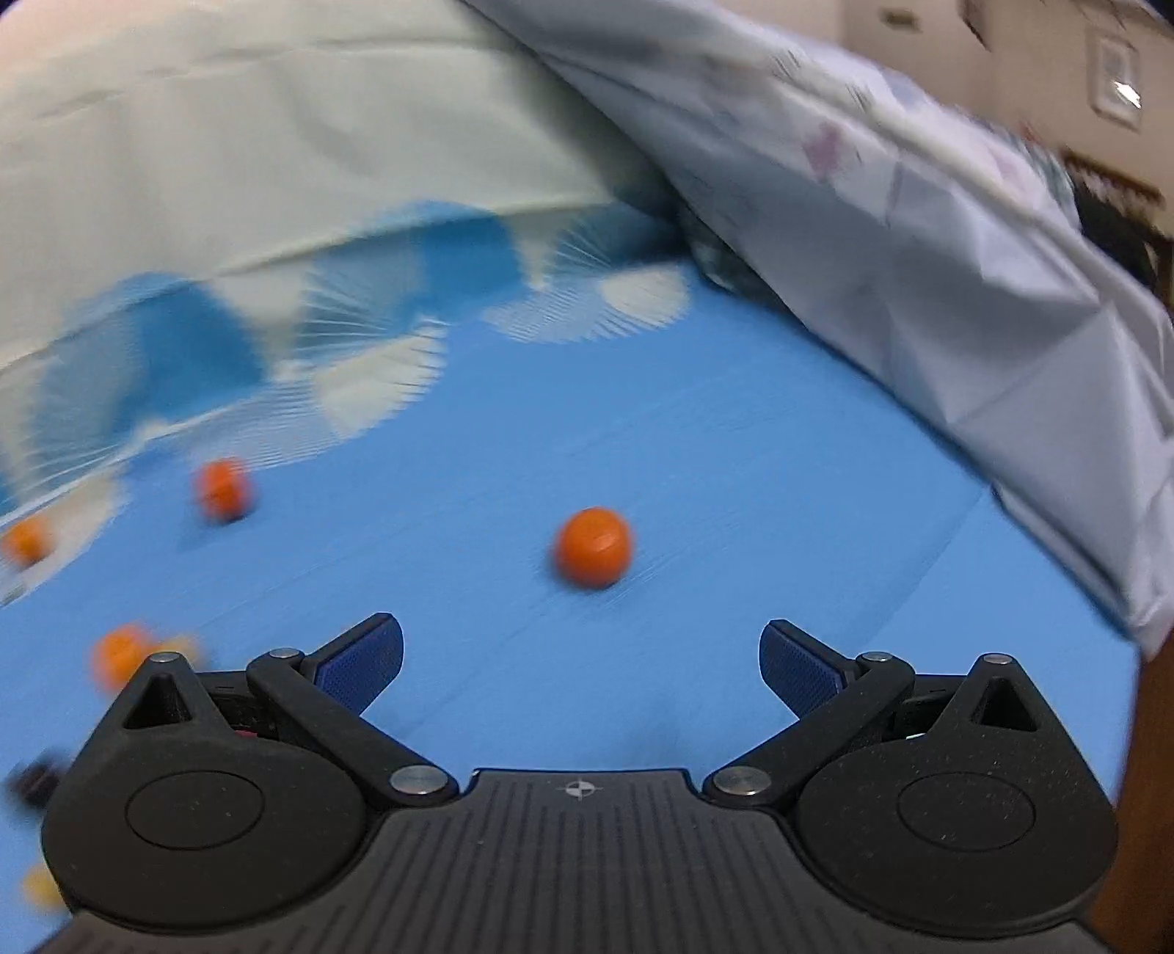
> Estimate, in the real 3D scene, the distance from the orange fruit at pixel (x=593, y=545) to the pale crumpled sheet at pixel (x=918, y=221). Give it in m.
0.367
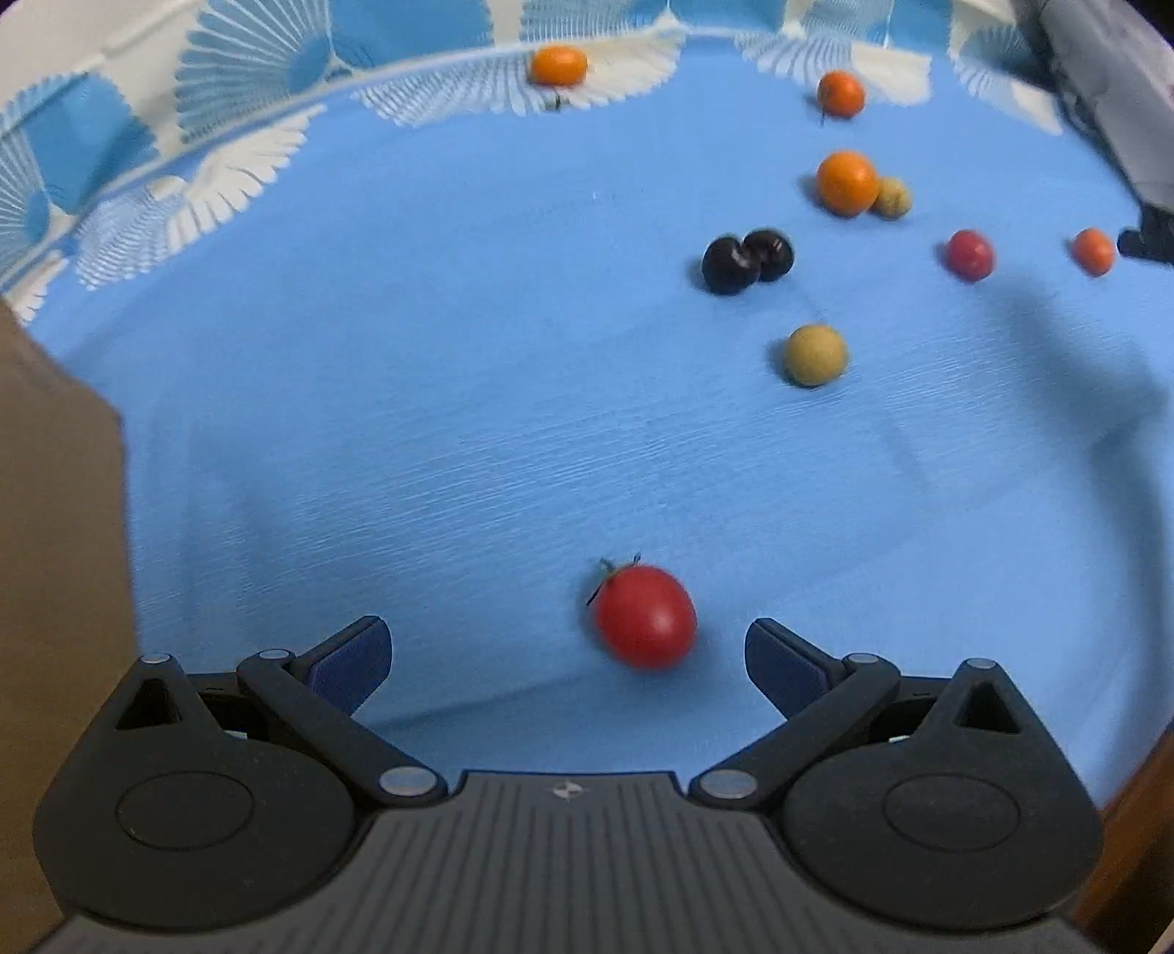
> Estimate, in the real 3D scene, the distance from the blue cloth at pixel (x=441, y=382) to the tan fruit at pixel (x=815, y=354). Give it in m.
0.157
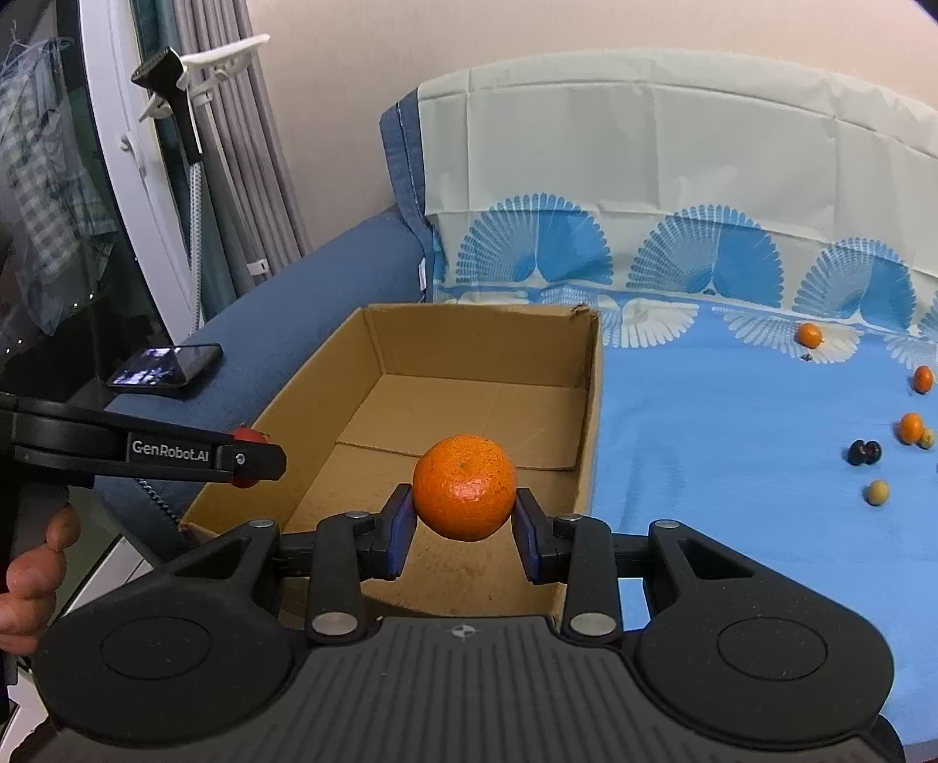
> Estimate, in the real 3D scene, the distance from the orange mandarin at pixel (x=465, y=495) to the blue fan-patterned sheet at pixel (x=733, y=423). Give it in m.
0.440
